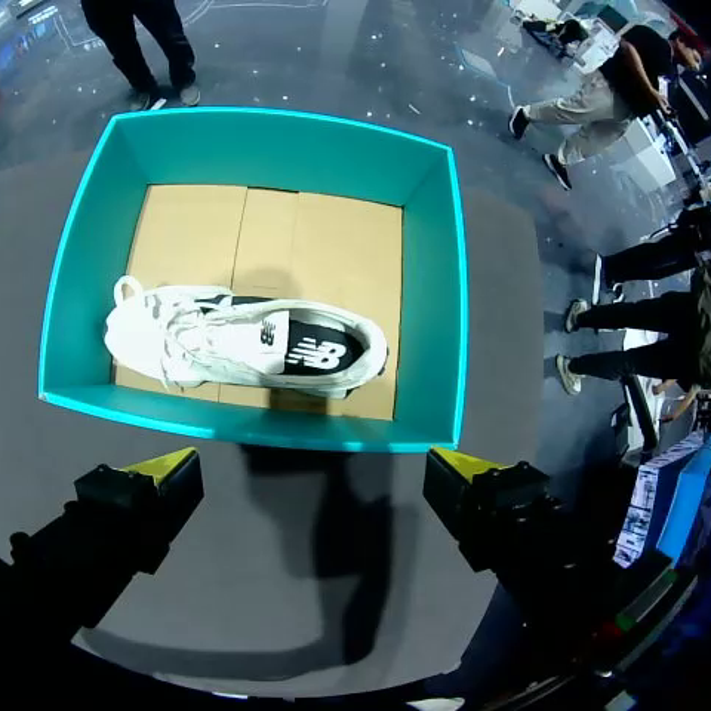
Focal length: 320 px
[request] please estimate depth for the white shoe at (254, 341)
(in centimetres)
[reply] 25.8 cm
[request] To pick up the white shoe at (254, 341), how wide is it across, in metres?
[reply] 0.075 m
